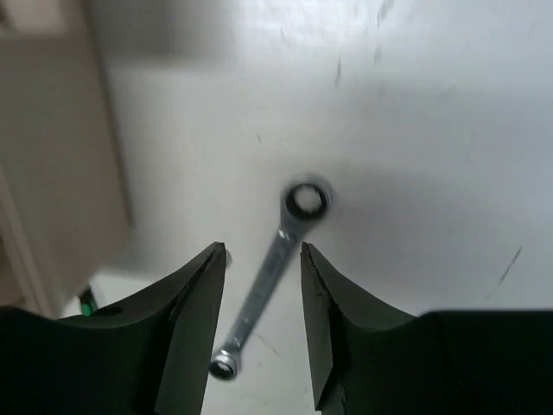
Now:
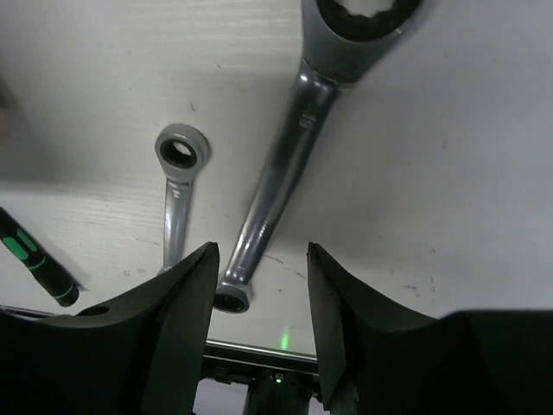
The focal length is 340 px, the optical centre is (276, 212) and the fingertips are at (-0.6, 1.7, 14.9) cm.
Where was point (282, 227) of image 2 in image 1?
[267, 310]
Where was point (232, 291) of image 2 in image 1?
[227, 358]
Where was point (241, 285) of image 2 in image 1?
[234, 354]
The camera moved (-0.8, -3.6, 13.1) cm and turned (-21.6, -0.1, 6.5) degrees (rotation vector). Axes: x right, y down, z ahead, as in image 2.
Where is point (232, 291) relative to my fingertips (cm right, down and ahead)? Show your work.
In image 1: (227, 358)
Lens distortion: small
Corrected for the turn = (227, 358) rotated by (21.6, 0.1, -6.5) degrees = (240, 226)
Shift in y = 226 − 291 = -65 px
Pixels from centre = 226 − 212 = 14 px
Depth = (focal length × move down − pixels from centre × move ahead) / shift = (340 × (-3.6) − 14 × 13.1) / (-65) = (-1224 − 183.4) / (-65) = -1407.4 / (-65) = 21.7 cm
Right of the camera = (x − centre x) × depth / focal length = (232 − 276) × 21.7 / 340 = -2.8 cm
Down from the camera = (y − centre y) × depth / focal length = (291 − 212) × 21.7 / 340 = 5.0 cm
From the fingertips = (right, down, depth) − fingertips = (-2.8, 5.0, 21.7) − (-0.6, 1.7, 14.9) = (-2.2, 3.3, 6.8) cm
If I closed now, would that point be between the fingertips? no
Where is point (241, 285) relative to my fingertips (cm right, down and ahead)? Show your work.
In image 1: (234, 354)
Lens distortion: small
Corrected for the turn = (234, 354) rotated by (21.6, 0.1, -6.5) degrees = (246, 222)
Shift in y = 222 − 285 = -63 px
Pixels from centre = 222 − 212 = 10 px
Depth = (focal length × move down − pixels from centre × move ahead) / shift = (340 × (-3.6) − 10 × 13.1) / (-63) = (-1224 − 131) / (-63) = -1355 / (-63) = 21.5 cm
Right of the camera = (x − centre x) × depth / focal length = (241 − 276) × 21.5 / 340 = -2.2 cm
Down from the camera = (y − centre y) × depth / focal length = (285 − 212) × 21.5 / 340 = 4.6 cm
From the fingertips = (right, down, depth) − fingertips = (-2.2, 4.6, 21.5) − (-0.6, 1.7, 14.9) = (-1.6, 2.9, 6.6) cm
If I closed now, would that point be between the fingertips? no
